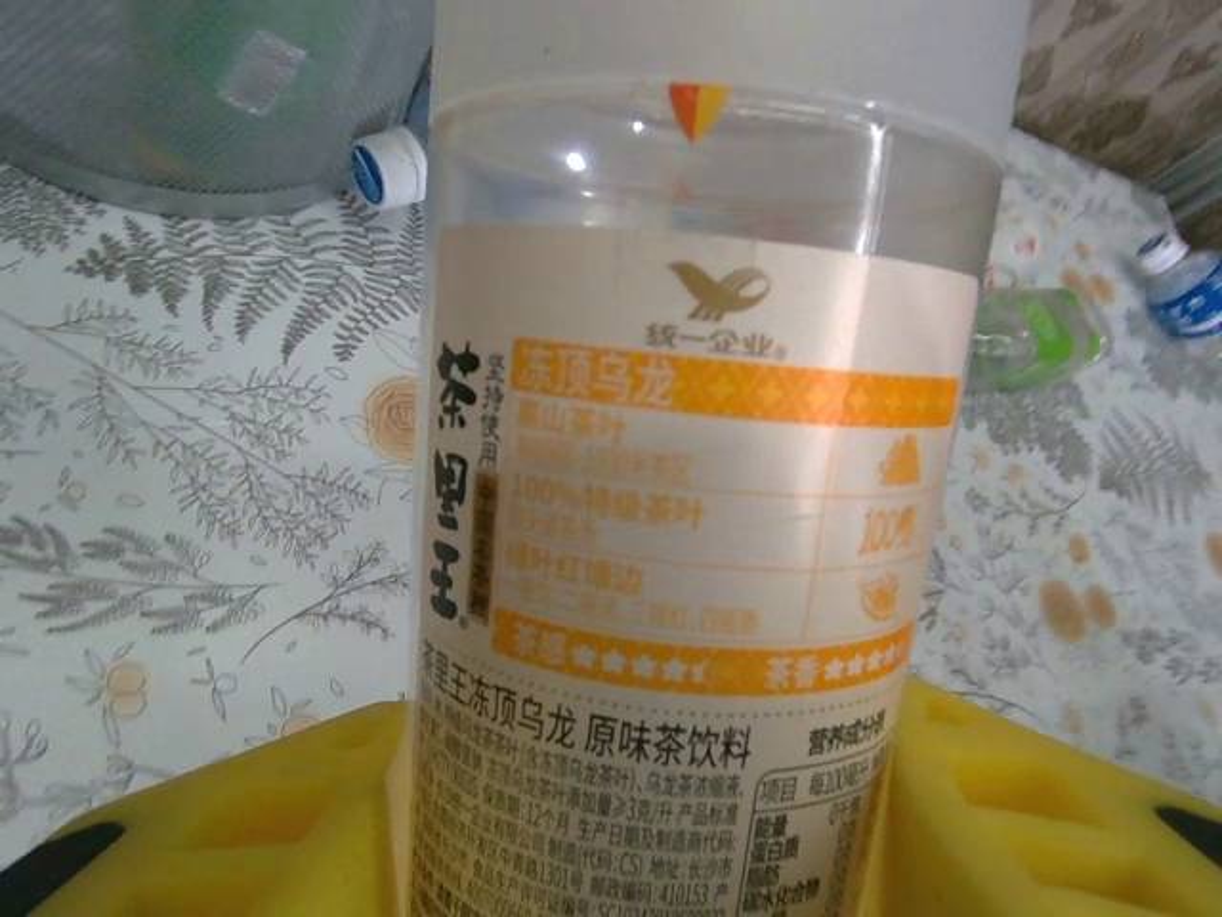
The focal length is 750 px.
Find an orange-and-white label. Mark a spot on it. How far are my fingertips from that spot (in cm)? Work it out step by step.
Where the fingertips would meet: at (631, 732), depth ≈ 9.4 cm
Orange-and-white label: at (688, 478), depth ≈ 6.0 cm
Forward = object depth - fingertip depth = 6.0 - 9.4 = -3.4 cm
Right of the fingertips ≈ 0.4 cm
Down from the fingertips ≈ -3.3 cm
Distance = √(forward² + right² + down²) = √((-3.4)² + 0.4² + (-3.3)²) = 4.8 cm
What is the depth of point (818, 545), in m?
0.063
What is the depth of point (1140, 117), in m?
0.719
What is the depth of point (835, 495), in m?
0.063
